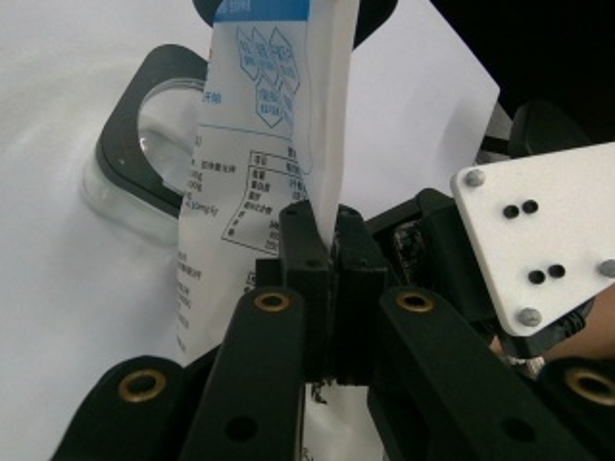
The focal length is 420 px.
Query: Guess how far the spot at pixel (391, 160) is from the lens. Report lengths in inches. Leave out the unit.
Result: 15.2
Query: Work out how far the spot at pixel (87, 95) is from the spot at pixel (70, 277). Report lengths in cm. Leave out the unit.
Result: 11.1
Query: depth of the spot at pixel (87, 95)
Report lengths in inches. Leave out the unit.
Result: 9.5
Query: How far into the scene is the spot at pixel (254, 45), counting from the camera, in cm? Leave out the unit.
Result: 11.2
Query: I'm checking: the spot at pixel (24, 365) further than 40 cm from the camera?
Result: No.
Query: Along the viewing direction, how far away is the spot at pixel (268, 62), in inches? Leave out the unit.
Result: 4.4
